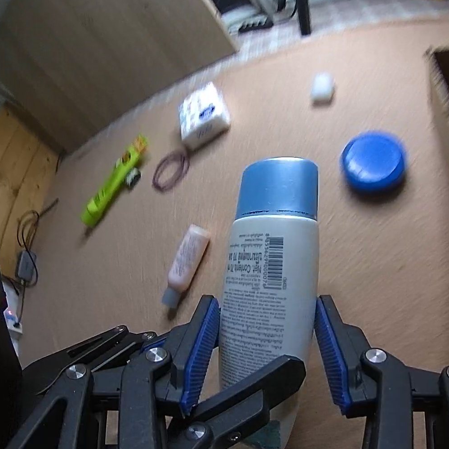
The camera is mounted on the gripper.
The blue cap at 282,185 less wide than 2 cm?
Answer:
Nope
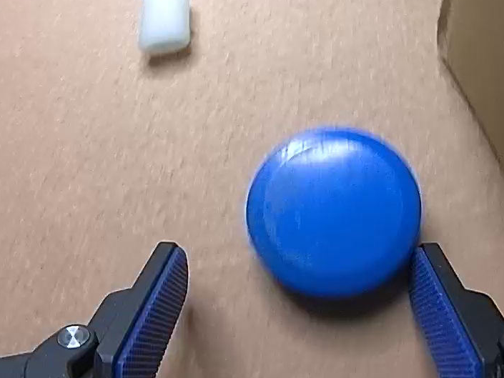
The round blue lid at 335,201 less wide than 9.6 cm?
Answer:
Yep
